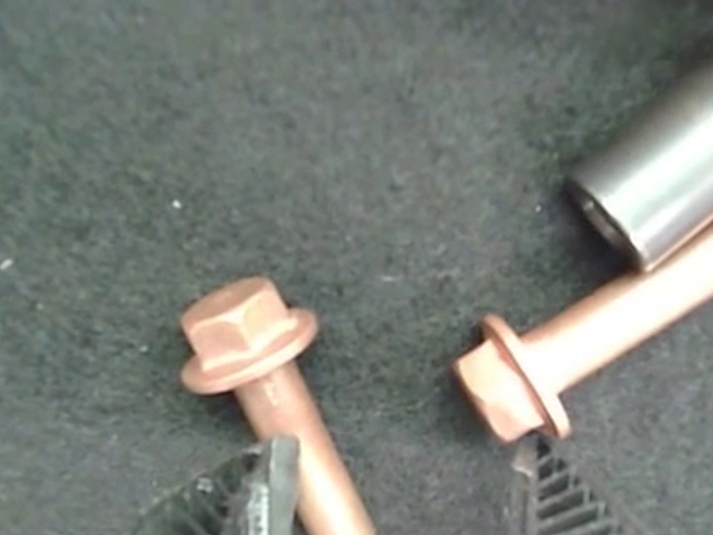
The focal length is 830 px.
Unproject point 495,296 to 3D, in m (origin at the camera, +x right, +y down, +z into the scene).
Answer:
(0.020, 0.004, 0.121)

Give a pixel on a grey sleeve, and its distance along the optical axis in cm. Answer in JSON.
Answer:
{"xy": [710, 142], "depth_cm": 10.2}

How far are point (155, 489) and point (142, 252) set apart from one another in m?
0.037

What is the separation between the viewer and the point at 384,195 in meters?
0.118

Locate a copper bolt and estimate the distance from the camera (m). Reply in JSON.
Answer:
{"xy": [311, 493], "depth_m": 0.122}

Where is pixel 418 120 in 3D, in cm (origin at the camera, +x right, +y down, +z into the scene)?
(0.8, -2.0, 11.5)

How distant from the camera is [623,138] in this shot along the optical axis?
0.349 feet

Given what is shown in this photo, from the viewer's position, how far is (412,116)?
0.378 feet

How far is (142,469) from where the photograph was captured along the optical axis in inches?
4.96

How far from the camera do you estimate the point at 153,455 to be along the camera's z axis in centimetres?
12.5

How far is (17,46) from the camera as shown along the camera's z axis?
112 millimetres

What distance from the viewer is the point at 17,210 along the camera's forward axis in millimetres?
117

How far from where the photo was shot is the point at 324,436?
4.84 inches

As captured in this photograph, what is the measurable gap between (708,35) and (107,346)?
0.309 feet

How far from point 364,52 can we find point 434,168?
0.060 feet

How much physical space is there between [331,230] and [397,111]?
0.062 feet
